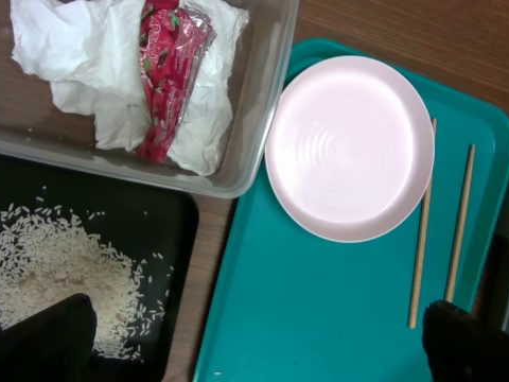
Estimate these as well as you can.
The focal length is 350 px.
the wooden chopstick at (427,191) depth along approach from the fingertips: 281 millimetres
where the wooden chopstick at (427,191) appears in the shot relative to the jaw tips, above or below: Above
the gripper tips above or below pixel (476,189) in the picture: Below
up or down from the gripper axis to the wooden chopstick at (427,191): Down
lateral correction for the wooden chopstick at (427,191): Right
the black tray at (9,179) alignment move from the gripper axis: Left 217 millimetres / down 48 millimetres
